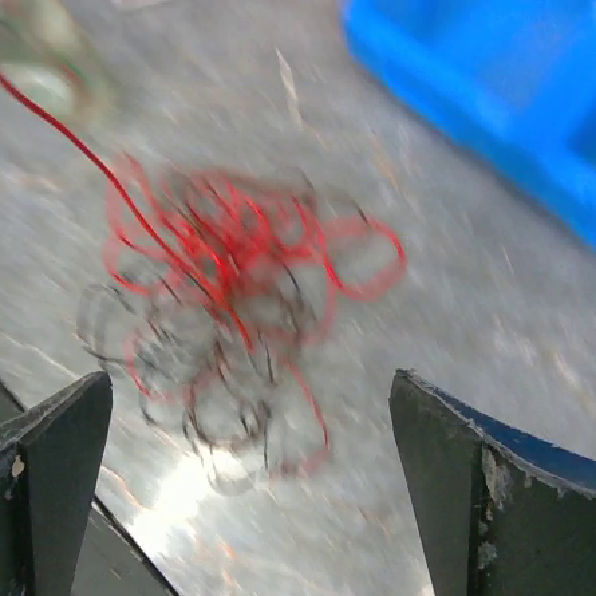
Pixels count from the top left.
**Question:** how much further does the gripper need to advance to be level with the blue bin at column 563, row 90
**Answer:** 16.8 cm.

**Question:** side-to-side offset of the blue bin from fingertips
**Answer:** 15.6 cm right.

